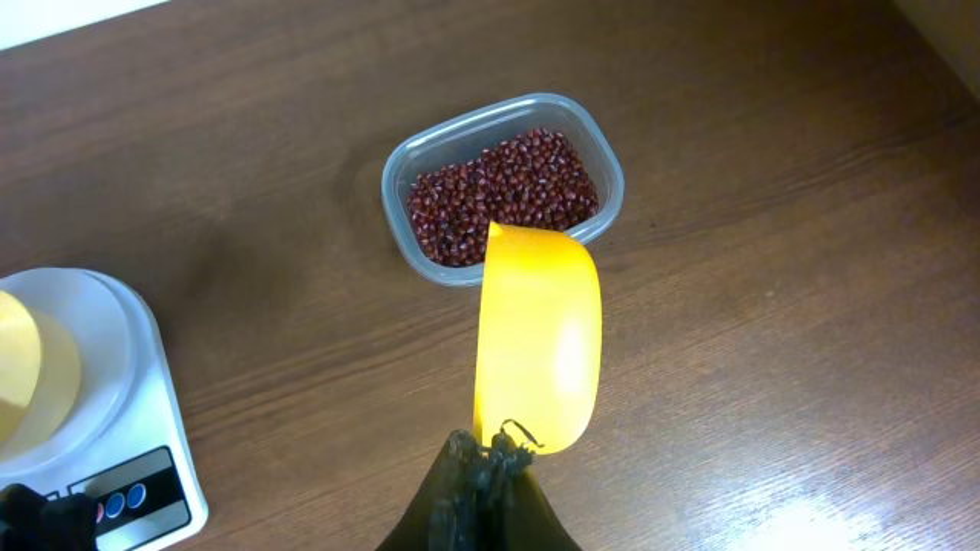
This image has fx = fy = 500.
Question: Judging by the image, how wide do you think the yellow scoop seen at (539,346) is? Reply in plain English.
Answer: A grasp on the yellow scoop seen at (539,346) requires a jaw opening of about 1.0 in.

Question: Can u tell how long the yellow scoop seen at (539,346) is
Reply in plain English.
Answer: The longest side of the yellow scoop seen at (539,346) is approximately 1.8 in.

Question: Find the real distance, not the image one, between the white scale seen at (114,456) and the yellow scoop seen at (539,346). Reply in plain English.
Answer: The segment joining the white scale seen at (114,456) and the yellow scoop seen at (539,346) has a length of 14.5 in.

